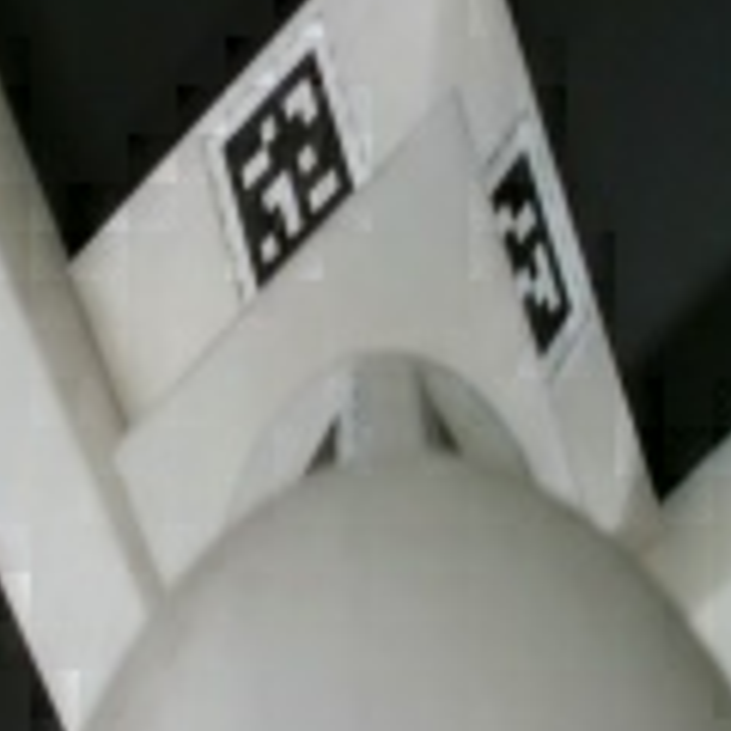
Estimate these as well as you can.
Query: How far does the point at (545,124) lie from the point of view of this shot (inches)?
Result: 7.5 inches
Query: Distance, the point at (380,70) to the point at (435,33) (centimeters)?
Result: 1.0 centimeters
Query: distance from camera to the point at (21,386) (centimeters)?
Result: 16.2 centimeters
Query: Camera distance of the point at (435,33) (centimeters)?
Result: 17.1 centimeters
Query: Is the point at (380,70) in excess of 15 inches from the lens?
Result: No
